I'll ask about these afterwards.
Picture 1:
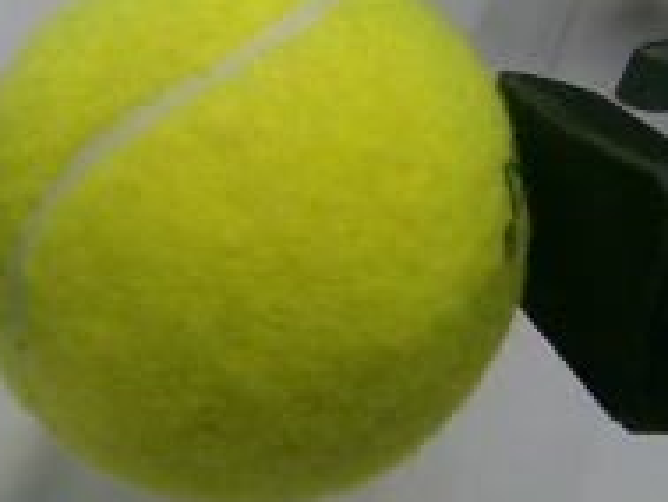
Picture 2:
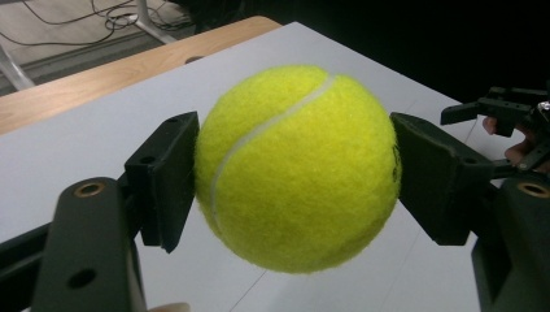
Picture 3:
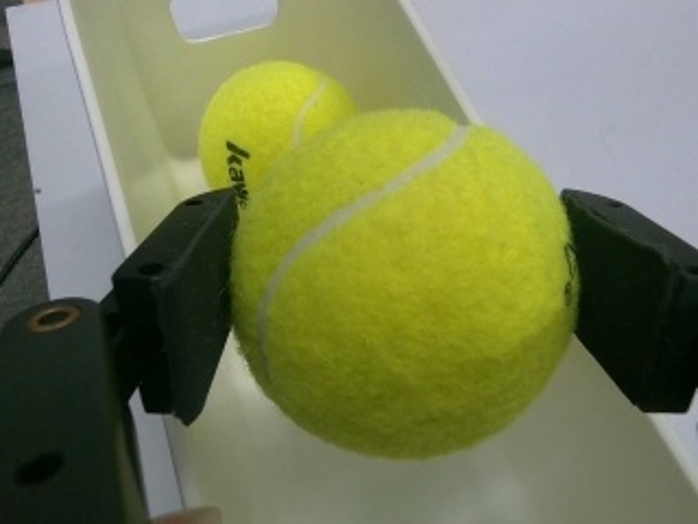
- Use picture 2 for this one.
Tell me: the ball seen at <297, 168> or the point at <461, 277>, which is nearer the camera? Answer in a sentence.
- Depth-wise, of the ball seen at <297, 168> and the point at <461, 277>, the nearer is the ball seen at <297, 168>.
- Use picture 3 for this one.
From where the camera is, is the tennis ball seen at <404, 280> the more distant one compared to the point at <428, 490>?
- No
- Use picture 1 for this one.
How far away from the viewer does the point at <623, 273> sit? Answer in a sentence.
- Relative to the camera, the point at <623, 273> sits at a depth of 9.1 centimeters.
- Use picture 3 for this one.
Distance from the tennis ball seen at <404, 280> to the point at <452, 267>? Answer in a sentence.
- A string stretched from the point at <452, 267> to the tennis ball seen at <404, 280> would measure 0.8 centimeters.
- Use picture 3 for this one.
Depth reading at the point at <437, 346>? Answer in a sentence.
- The distance from the camera to the point at <437, 346> comes out to 7.6 centimeters.
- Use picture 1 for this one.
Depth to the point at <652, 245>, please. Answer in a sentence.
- The distance from the camera to the point at <652, 245> is 8.7 centimeters.
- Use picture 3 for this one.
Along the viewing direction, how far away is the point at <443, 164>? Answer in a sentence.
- In camera coordinates, the point at <443, 164> has a depth of 7.9 centimeters.
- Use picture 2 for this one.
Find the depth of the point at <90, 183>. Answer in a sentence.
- Measured from the camera, the point at <90, 183> is 7.4 centimeters away.
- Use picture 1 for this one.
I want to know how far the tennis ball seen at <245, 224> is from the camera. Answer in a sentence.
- The tennis ball seen at <245, 224> has a depth from the camera of 7.5 centimeters.
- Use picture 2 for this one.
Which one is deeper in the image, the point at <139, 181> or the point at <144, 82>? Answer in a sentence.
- Of the point at <144, 82> and the point at <139, 181>, the one farther from the camera is the point at <144, 82>.
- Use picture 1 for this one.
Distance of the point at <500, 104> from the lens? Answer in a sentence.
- Measured from the camera, the point at <500, 104> is 9.6 centimeters away.
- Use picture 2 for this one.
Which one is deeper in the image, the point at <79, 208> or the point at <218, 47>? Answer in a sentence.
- Measured from the camera, the farther of the point at <218, 47> and the point at <79, 208> is the point at <218, 47>.
